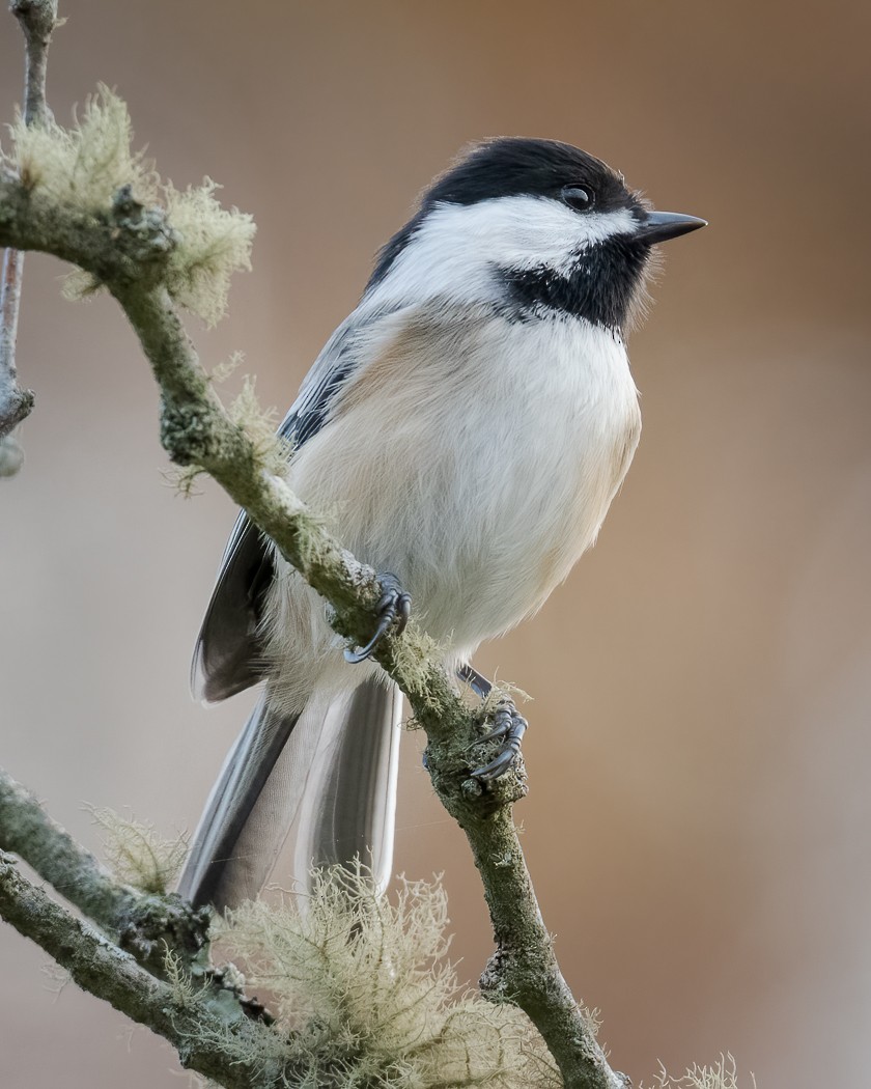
Estimate the bird's real width, not how big it looks in the image.
0.046 m or so.
